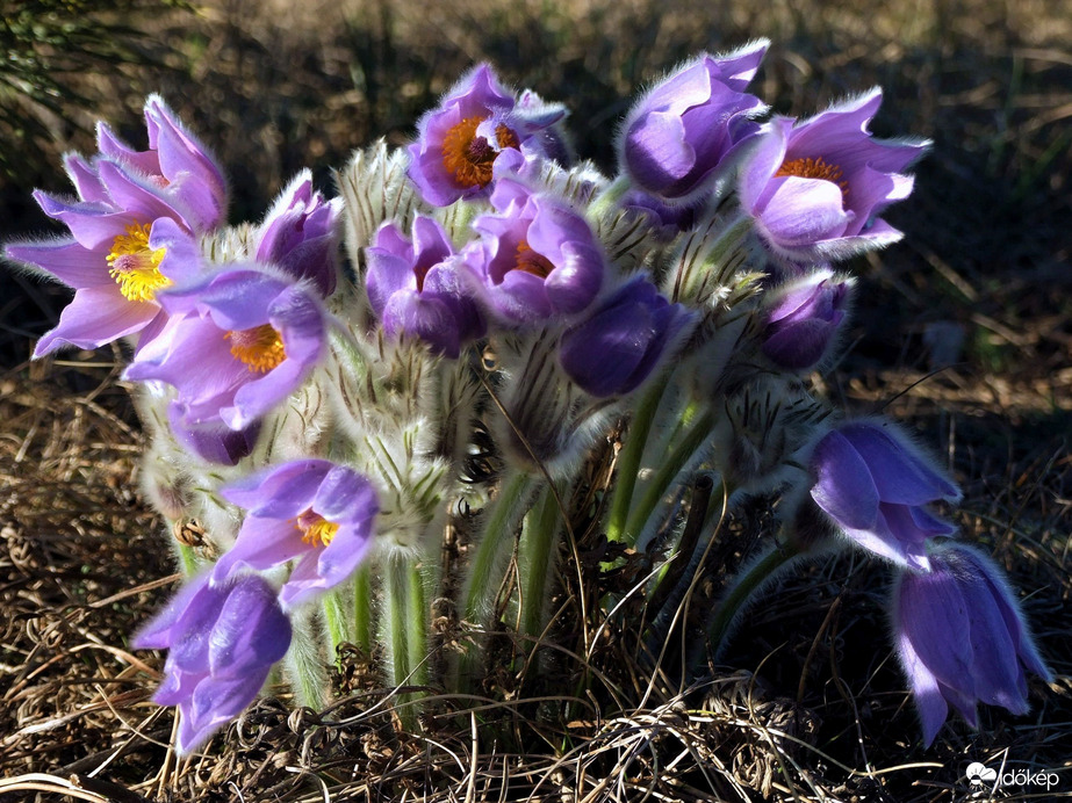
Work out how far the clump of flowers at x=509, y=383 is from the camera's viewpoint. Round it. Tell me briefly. 41 cm, roughly.
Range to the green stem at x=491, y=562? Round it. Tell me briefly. Maybe 43 cm.
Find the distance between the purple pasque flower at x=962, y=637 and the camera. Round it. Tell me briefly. It's about 43 cm away.
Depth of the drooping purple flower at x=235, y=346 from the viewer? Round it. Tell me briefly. It's roughly 39 cm from the lens.
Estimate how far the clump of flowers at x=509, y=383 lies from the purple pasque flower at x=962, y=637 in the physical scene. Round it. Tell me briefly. 13 cm
